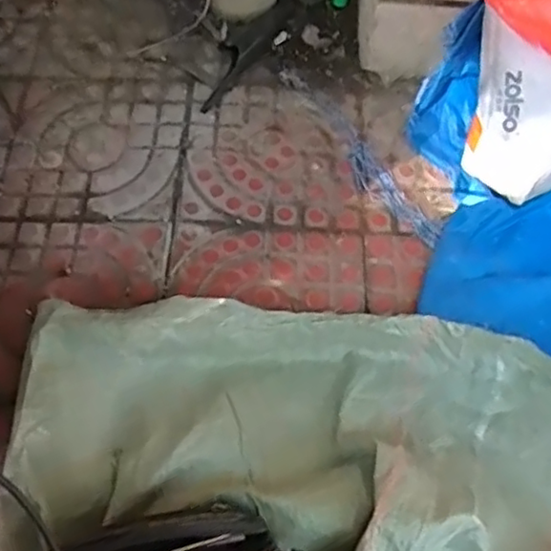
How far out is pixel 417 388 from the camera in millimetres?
729

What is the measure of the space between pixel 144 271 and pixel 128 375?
0.499 ft

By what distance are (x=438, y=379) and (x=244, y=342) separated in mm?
224

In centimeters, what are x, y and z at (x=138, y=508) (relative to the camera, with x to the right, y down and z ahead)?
(-13.3, 22.7, 61.2)

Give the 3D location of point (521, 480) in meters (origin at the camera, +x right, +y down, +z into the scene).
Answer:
(0.257, 0.215, 0.676)

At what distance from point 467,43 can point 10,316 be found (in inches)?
26.55

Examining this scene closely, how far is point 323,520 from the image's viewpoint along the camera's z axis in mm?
608

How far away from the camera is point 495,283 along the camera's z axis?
0.787 meters

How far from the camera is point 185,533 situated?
19.96 inches

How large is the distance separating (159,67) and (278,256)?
36.0 cm

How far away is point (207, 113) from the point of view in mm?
895

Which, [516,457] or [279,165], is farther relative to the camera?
[279,165]

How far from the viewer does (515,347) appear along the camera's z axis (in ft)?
2.298

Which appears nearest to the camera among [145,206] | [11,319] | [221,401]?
[221,401]

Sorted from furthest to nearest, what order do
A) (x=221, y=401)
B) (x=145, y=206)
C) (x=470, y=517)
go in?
(x=145, y=206)
(x=221, y=401)
(x=470, y=517)

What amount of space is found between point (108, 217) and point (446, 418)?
1.593ft

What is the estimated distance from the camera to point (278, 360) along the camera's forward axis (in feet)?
2.351

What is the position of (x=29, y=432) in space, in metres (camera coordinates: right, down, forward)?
(-0.247, 0.157, 0.623)

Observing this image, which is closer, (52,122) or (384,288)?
(384,288)

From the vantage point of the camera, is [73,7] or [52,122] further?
[73,7]

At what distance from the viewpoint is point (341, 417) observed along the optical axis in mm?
687

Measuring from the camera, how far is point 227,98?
2.962ft

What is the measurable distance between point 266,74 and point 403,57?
0.195 metres
